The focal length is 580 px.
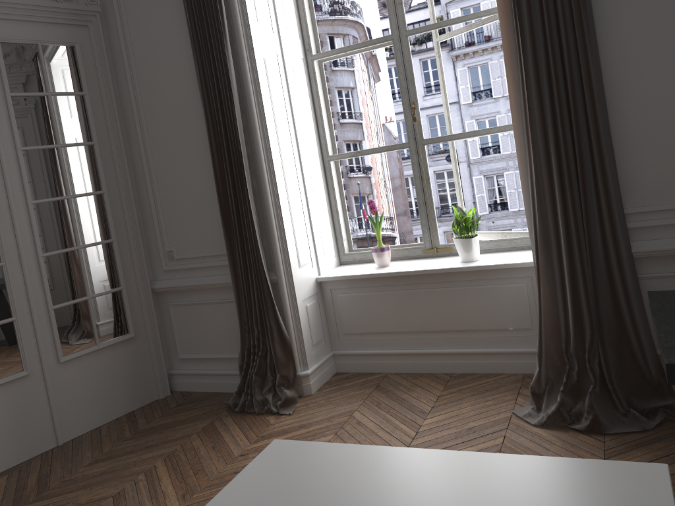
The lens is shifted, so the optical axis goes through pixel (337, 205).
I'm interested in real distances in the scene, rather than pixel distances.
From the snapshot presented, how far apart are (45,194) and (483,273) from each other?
277cm

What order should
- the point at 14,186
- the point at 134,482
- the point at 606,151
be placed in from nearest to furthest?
1. the point at 606,151
2. the point at 134,482
3. the point at 14,186

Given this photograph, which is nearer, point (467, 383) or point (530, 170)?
point (530, 170)

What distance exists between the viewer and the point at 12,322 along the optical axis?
3456mm

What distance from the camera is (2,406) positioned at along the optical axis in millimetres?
3379

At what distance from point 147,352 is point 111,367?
280 millimetres

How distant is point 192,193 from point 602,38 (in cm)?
266

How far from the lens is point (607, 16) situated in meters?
2.80

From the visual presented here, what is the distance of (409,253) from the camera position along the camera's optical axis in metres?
4.08

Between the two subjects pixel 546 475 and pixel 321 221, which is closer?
pixel 546 475

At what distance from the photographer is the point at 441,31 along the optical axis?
6.62m

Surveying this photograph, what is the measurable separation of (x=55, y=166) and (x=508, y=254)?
2940 mm

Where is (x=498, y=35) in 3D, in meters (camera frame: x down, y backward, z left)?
(-1.86, -6.39, -1.77)

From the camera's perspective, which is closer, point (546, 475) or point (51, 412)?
point (546, 475)

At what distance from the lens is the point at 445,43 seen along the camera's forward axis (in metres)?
6.62

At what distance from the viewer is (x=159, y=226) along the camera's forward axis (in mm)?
4134

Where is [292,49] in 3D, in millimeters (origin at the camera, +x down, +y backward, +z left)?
(-1087, -4060, 315)

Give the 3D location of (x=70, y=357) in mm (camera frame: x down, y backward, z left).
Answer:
(958, -3677, 1683)

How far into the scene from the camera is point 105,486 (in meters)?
2.98

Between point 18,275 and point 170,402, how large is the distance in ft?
4.32

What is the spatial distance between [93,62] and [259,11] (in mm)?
1208

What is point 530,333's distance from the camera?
350 cm

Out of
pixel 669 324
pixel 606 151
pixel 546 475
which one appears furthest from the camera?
pixel 606 151
